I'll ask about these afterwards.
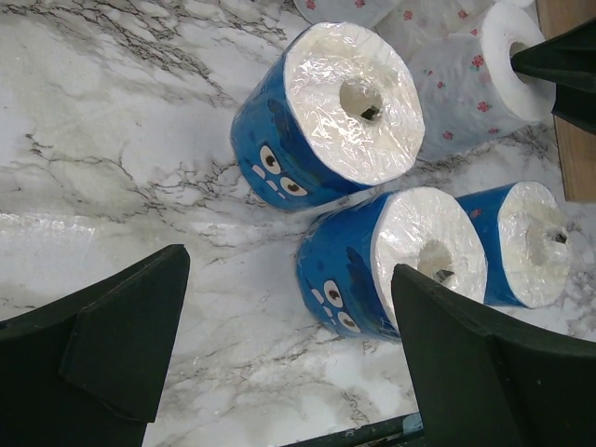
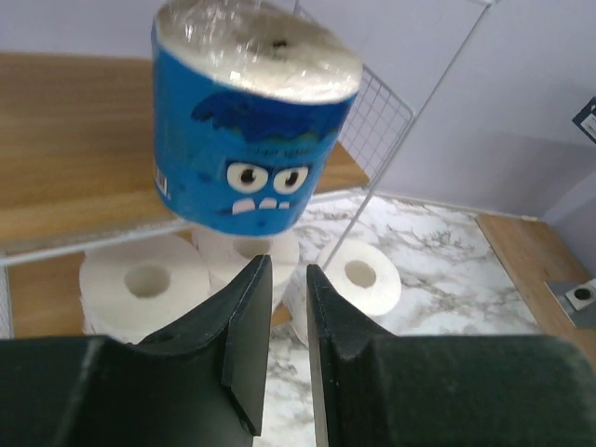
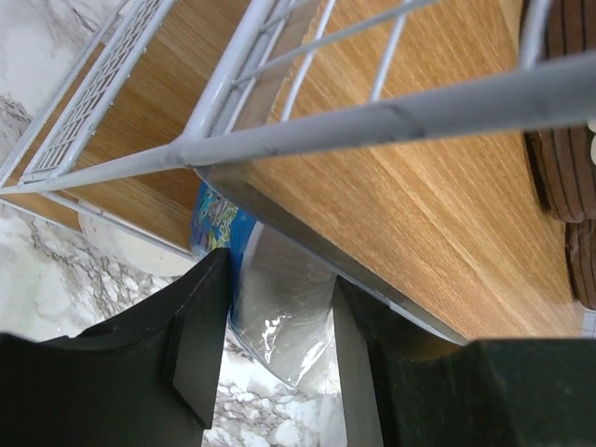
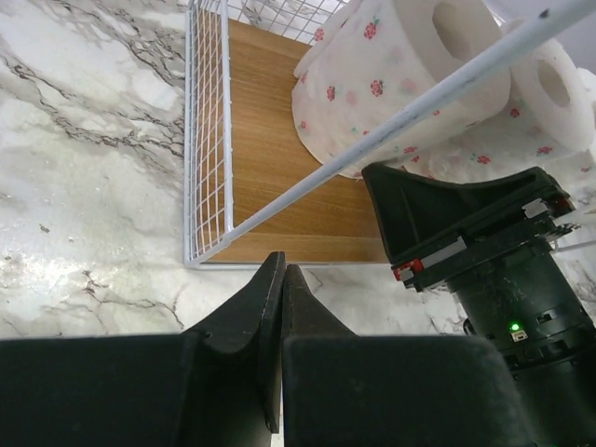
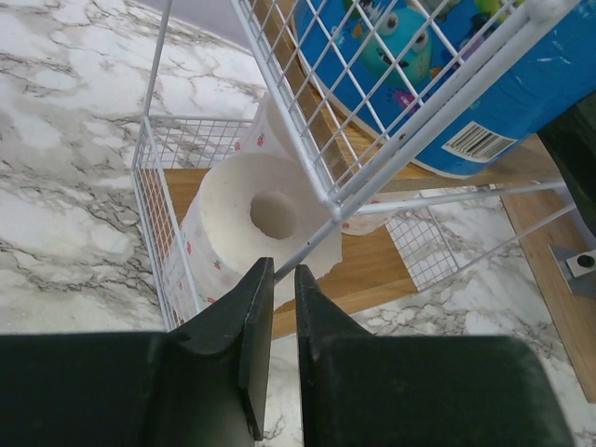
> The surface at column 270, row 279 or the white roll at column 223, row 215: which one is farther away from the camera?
The white roll at column 223, row 215
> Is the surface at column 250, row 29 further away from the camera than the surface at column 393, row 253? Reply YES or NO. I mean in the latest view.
NO
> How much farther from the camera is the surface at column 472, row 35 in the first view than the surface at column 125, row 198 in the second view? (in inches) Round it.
3 inches
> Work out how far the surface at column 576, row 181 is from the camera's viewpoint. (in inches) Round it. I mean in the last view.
6 inches
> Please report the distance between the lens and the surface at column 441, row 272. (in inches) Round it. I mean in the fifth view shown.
20 inches
